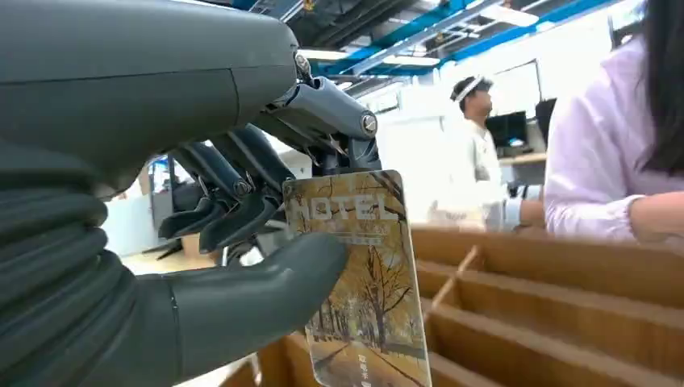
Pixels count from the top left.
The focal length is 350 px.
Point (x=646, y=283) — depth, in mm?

147 millimeters

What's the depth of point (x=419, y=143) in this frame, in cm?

49.3 centimeters

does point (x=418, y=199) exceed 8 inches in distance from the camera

yes

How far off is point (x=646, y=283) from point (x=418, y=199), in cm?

33.2 centimeters

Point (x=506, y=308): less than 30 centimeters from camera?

yes

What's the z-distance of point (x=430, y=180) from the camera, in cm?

49.3 centimeters

